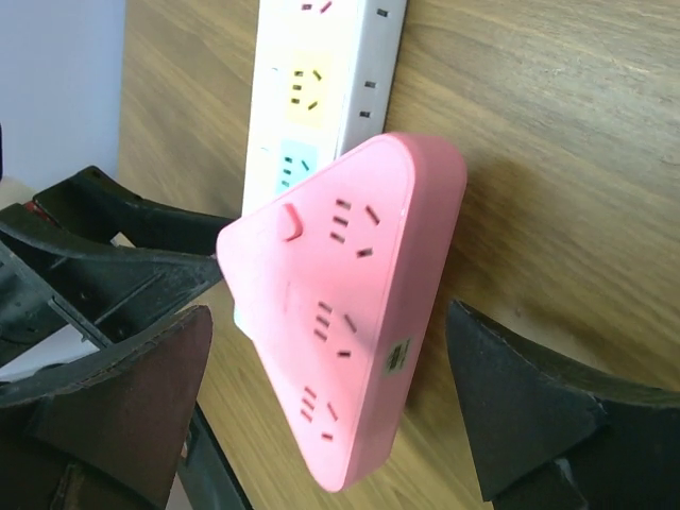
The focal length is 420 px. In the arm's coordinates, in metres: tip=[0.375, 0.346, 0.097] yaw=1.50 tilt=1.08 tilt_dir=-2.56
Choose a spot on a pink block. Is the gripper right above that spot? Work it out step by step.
Pink block: at (334, 268)
Spot straight below the gripper: (343, 309)
Offset right in the picture: about -0.004 m
Offset up in the picture: about 0.015 m
Picture right, in the arm's axes = (cos(yaw), sin(yaw)) = (cos(1.50), sin(1.50)) = (0.071, 0.997)
Picture up, in the arm's axes = (-sin(yaw), cos(yaw)) = (-0.997, 0.071)
Move = offset right * picture right + offset up * picture up = -0.004 * (0.071, 0.997) + 0.015 * (-0.997, 0.071) = (-0.015, -0.003) m
New position = tip + move = (0.375, 0.346) + (-0.015, -0.003) = (0.360, 0.343) m
Length of the move = sqrt((-0.015)^2 + (-0.003)^2) = 0.015 m
Lined up (within 0.02 m)? 0.015 < 0.02, so yes
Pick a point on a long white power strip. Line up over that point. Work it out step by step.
Long white power strip: at (324, 52)
Spot straight below the gripper: (343, 309)
Offset right in the picture: about -0.035 m
Offset up in the picture: about 0.106 m
Picture right, in the arm's axes = (cos(yaw), sin(yaw)) = (cos(1.50), sin(1.50)) = (0.071, 0.997)
Picture up, in the arm's axes = (-sin(yaw), cos(yaw)) = (-0.997, 0.071)
Move = offset right * picture right + offset up * picture up = -0.035 * (0.071, 0.997) + 0.106 * (-0.997, 0.071) = (-0.108, -0.027) m
New position = tip + move = (0.375, 0.346) + (-0.108, -0.027) = (0.267, 0.319) m
Length of the move = sqrt((-0.108)^2 + (-0.027)^2) = 0.111 m
Lined up before the move (within 0.02 m)? 0.111 >= 0.02, so no
